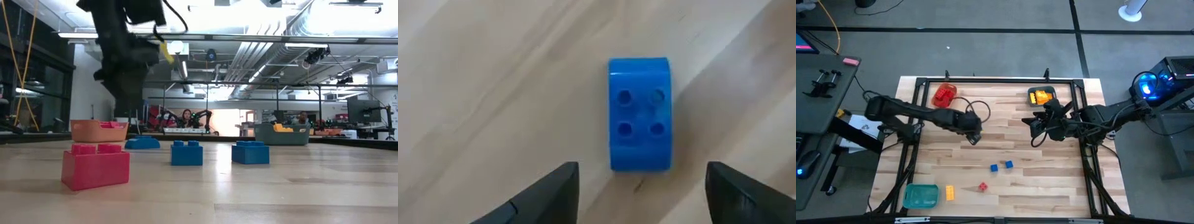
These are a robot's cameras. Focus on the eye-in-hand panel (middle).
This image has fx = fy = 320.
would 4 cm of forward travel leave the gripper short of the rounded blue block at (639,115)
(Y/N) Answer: Y
